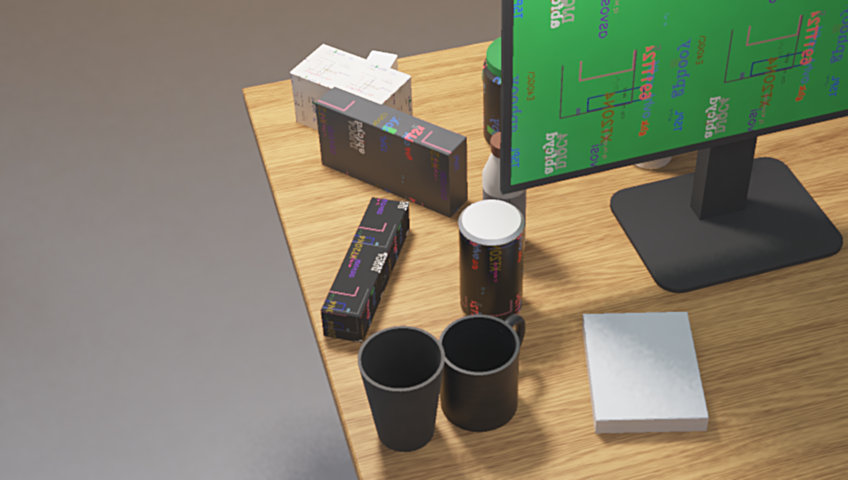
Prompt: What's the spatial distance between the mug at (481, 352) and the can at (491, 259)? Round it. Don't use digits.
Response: Nine centimetres.

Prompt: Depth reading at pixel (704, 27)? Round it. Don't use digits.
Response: One hundred twenty-eight centimetres.

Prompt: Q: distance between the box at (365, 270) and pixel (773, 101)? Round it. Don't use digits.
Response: Forty-six centimetres.

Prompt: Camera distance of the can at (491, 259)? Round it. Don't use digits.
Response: One hundred thirty-two centimetres.

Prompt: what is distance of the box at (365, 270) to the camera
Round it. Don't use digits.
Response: One hundred thirty-nine centimetres.

